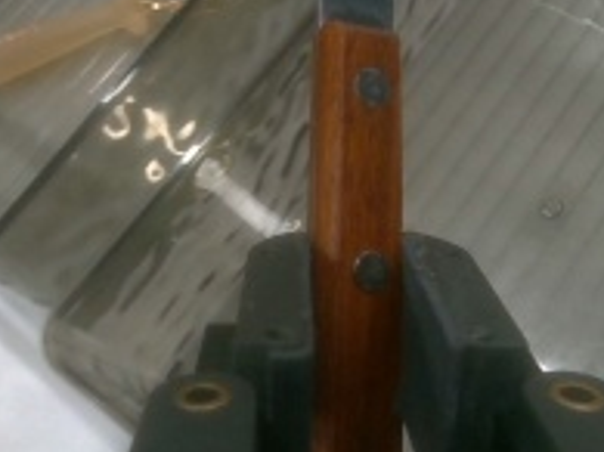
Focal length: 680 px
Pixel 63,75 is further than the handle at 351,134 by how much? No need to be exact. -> Around 20 centimeters
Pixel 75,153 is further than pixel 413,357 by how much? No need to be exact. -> Around 10 centimeters
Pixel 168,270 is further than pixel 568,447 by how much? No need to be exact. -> Around 13 centimeters
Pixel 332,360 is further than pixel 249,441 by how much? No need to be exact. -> Around 3 centimeters
